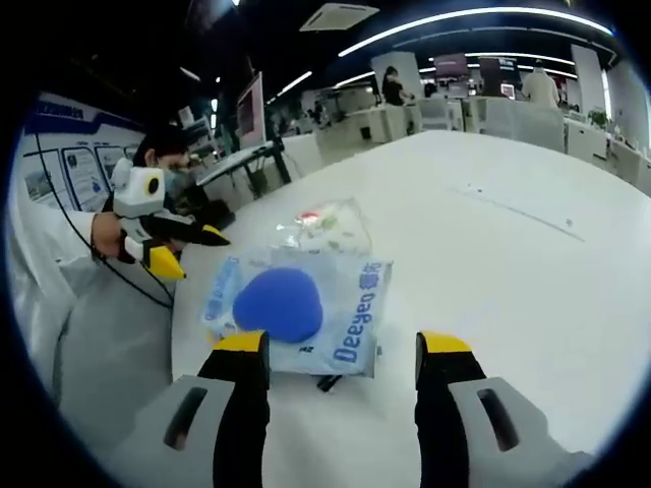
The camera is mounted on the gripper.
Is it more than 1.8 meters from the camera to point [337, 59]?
Yes.
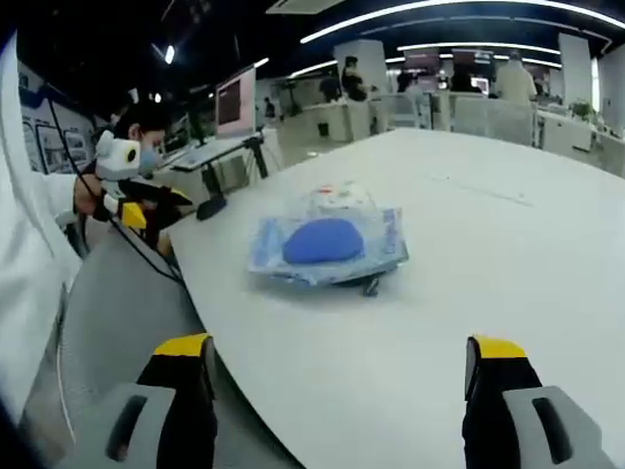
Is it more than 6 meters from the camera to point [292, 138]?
No.
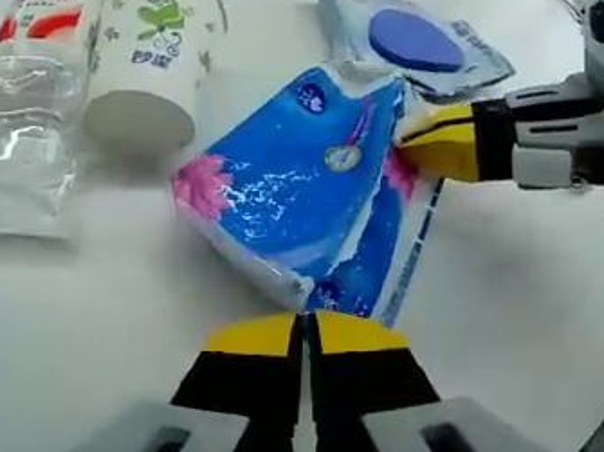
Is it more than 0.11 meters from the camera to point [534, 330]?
Yes.
